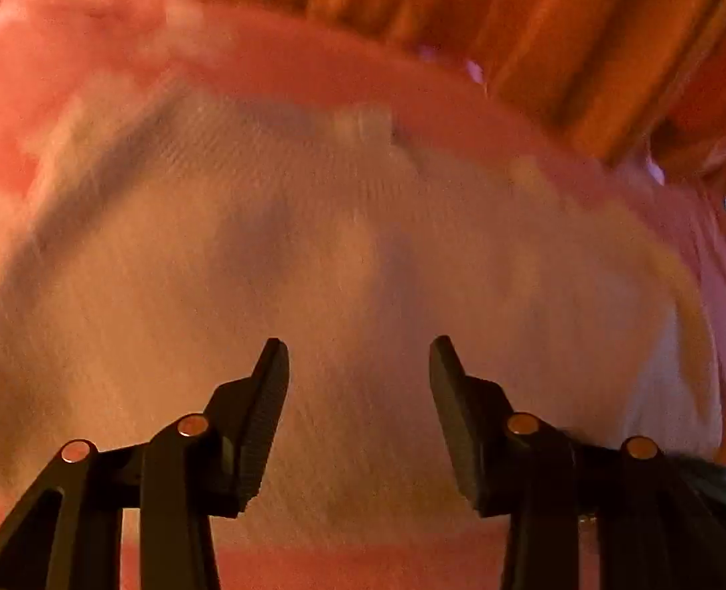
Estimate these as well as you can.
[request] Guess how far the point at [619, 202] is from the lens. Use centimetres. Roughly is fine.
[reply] 39
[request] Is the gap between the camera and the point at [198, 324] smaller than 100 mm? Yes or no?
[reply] no
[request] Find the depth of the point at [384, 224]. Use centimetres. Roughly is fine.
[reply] 25
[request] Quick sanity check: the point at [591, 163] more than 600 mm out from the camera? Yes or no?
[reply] no
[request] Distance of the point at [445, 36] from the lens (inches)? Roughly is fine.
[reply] 16
